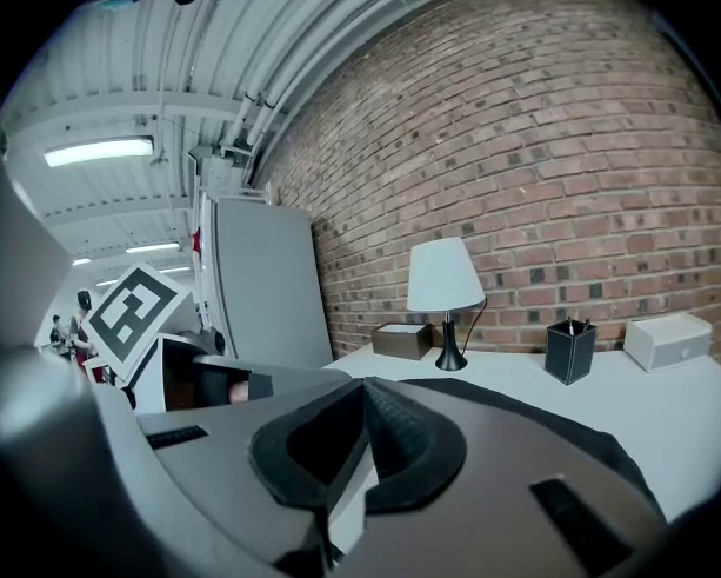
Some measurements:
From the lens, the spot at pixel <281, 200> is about 137.7 centimeters away.
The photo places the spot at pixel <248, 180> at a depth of 193.3 centimeters.
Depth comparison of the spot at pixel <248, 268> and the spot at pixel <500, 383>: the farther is the spot at pixel <248, 268>.
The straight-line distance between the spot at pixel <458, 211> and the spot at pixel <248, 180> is 258.5 centimeters.
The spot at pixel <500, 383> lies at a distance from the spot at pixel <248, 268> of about 99.0 centimeters.
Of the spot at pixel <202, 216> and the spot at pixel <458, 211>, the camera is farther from the spot at pixel <202, 216>.
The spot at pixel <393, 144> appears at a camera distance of 62.1 centimeters.
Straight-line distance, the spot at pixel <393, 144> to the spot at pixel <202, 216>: 87.3 centimeters.
